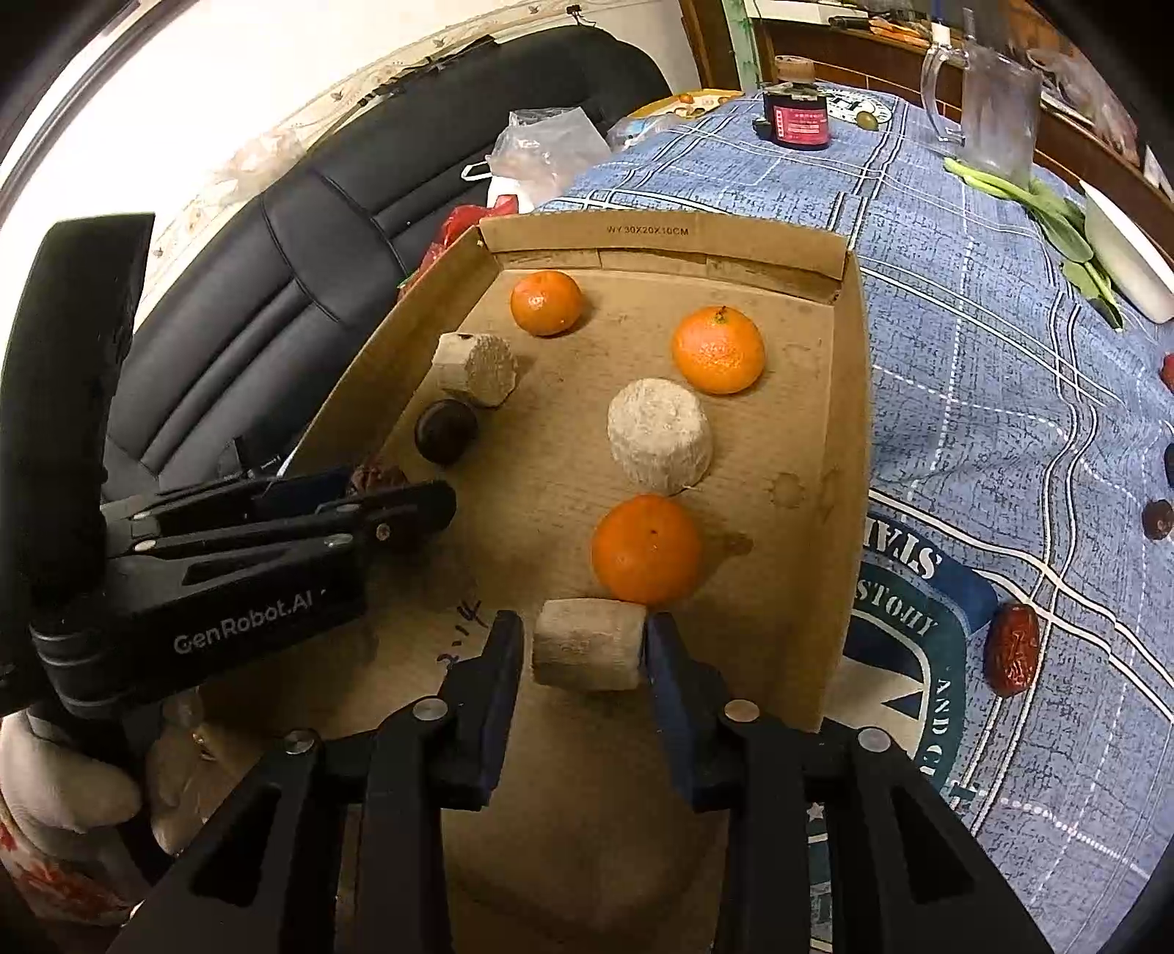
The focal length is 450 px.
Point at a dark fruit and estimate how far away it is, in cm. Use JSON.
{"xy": [446, 428], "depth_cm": 17.4}
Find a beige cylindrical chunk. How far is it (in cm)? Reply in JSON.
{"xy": [585, 641], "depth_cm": 11.6}
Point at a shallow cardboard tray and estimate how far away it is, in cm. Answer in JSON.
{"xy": [585, 842], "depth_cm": 11.3}
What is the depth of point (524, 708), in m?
0.14
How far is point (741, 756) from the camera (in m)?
0.07
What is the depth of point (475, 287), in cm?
23.7
